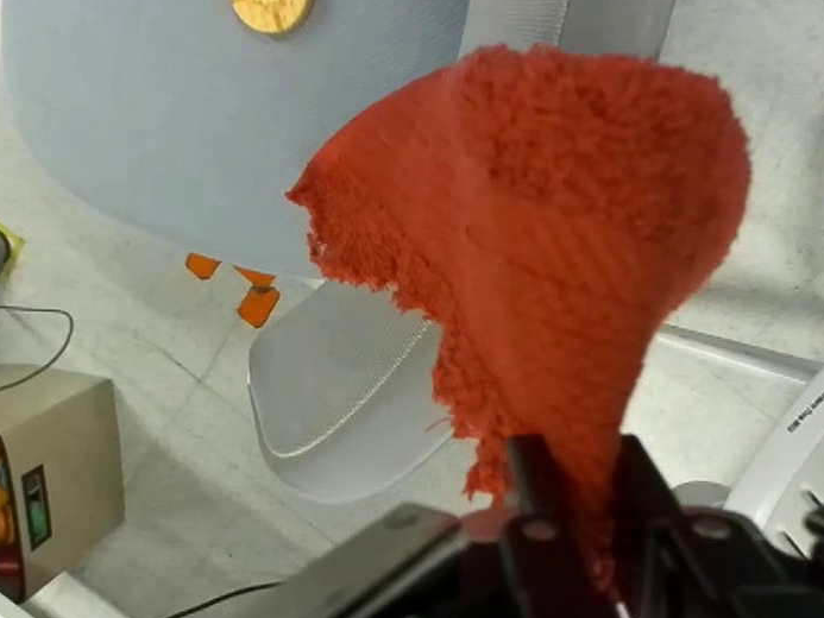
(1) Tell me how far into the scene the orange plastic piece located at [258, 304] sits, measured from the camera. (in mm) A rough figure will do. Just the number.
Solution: 1380
